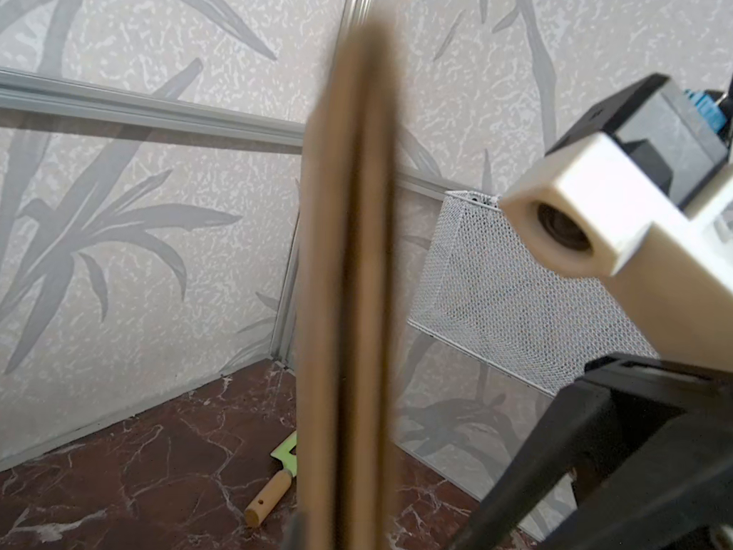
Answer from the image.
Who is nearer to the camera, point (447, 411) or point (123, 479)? Point (123, 479) is nearer the lens.
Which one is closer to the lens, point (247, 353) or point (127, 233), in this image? That would be point (127, 233).
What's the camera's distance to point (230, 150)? It's roughly 672 millimetres from the lens.
